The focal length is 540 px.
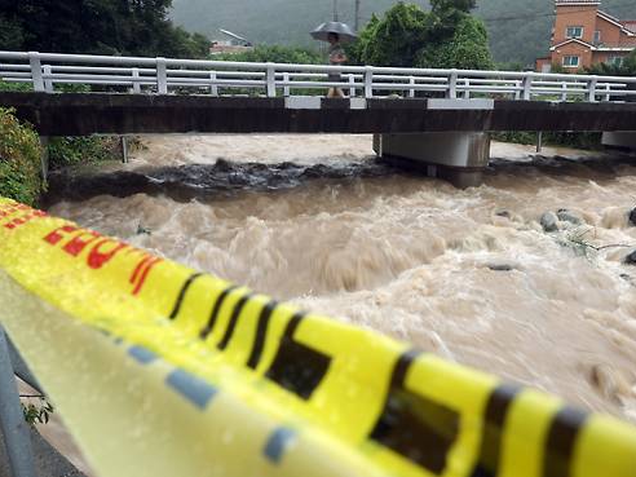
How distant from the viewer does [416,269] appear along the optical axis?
861 cm

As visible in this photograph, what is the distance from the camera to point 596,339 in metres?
6.44

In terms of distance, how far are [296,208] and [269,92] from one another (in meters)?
2.57

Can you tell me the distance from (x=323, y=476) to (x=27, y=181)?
22.8 ft

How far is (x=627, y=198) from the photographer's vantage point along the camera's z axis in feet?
44.7

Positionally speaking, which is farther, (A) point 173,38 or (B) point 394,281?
(A) point 173,38

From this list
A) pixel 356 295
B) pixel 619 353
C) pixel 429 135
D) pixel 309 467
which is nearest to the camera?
pixel 309 467

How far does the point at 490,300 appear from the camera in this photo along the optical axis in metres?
7.31

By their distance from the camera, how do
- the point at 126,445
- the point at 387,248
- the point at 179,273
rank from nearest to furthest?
the point at 126,445 → the point at 179,273 → the point at 387,248

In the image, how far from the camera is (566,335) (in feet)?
21.3

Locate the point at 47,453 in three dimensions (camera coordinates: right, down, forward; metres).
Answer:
(-1.21, 0.96, 2.37)

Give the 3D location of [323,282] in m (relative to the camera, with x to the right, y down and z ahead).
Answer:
(0.08, 0.66, 8.12)

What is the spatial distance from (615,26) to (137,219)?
57339 millimetres

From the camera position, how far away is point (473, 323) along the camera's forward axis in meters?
6.64

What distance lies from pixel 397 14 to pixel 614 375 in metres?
31.1

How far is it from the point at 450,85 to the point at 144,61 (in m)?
7.19

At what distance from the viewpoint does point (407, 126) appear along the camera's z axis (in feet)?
42.5

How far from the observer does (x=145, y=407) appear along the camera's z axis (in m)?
0.73

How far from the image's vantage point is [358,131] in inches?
493

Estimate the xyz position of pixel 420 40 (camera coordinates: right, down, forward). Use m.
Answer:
(6.23, -12.03, 32.98)

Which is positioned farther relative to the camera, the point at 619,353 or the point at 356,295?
the point at 356,295

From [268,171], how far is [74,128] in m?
6.19
